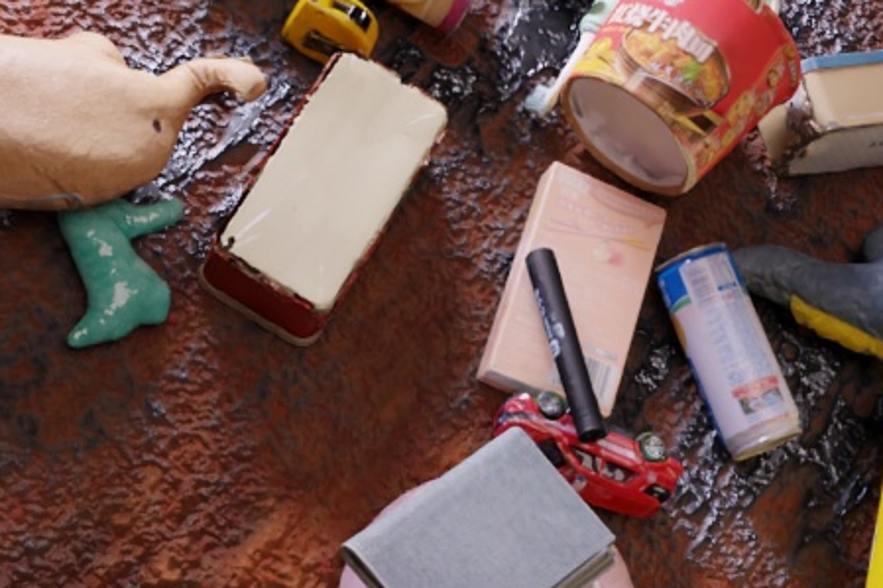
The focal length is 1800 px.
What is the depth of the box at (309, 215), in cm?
109.3
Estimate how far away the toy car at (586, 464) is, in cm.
110.7
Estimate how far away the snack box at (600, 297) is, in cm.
115.9
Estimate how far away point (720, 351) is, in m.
1.14
